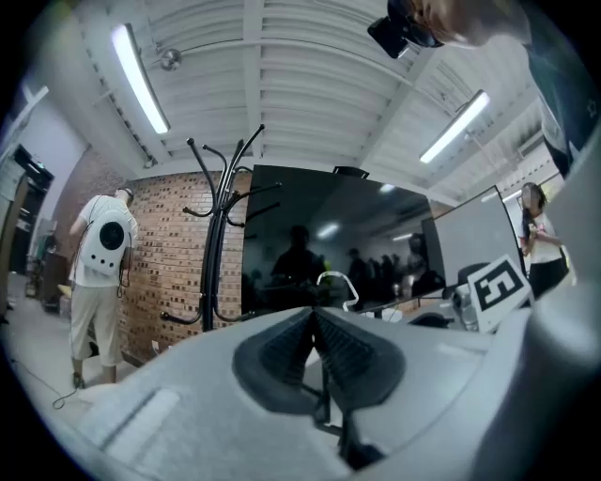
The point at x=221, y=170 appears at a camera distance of 1.48 m.
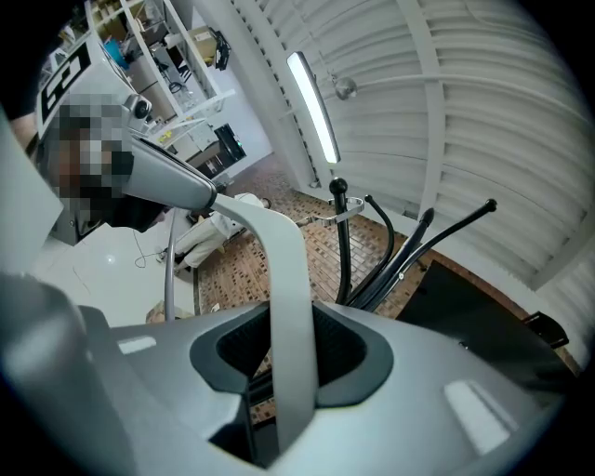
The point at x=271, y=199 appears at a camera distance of 2.74 m.
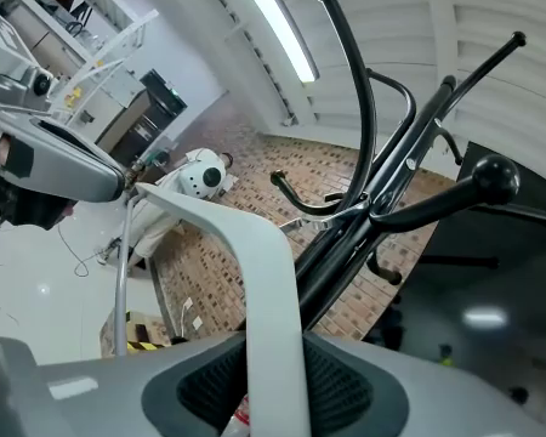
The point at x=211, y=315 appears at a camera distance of 1.28 m.
